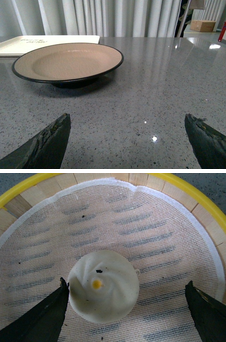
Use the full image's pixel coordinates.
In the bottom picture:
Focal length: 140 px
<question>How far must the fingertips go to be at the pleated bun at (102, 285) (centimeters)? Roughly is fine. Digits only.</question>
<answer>2</answer>
